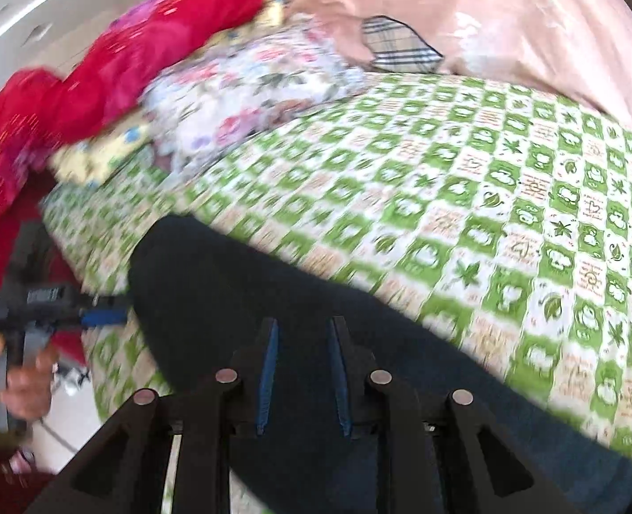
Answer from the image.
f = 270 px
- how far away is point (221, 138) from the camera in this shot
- Estimated at 43.1 cm.
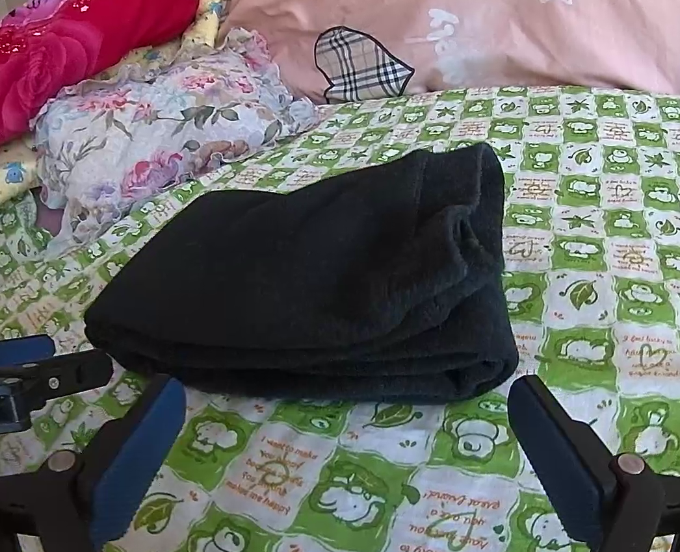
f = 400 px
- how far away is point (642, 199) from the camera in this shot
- Estimated at 26.1 cm.
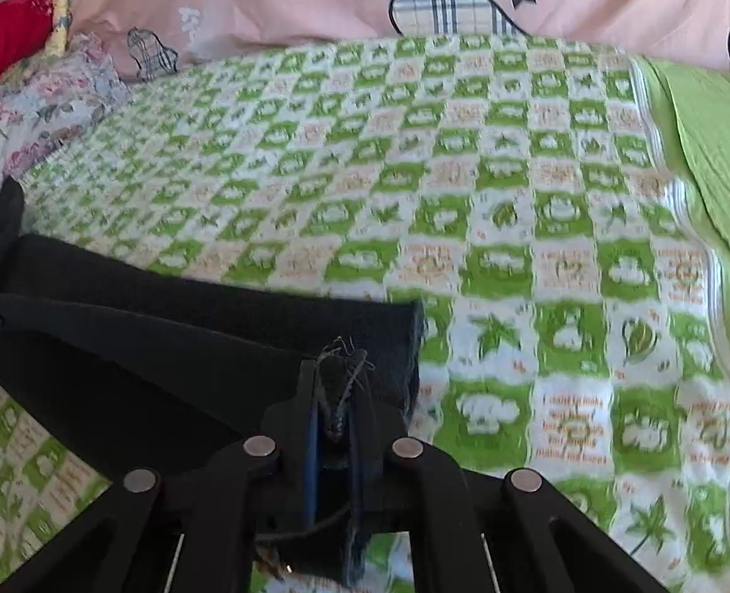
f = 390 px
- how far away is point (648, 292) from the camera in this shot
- Estimated at 17.3 cm.
